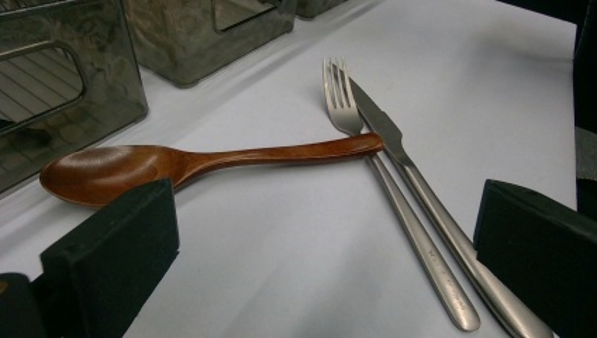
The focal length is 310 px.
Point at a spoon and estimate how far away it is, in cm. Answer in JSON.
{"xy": [88, 178], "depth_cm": 14.8}
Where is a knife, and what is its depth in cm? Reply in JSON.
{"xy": [523, 324], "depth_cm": 13.6}
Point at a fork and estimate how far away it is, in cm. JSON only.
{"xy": [345, 117], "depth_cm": 22.2}
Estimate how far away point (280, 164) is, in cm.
18.9
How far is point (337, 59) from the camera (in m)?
0.28
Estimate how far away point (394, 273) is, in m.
0.15
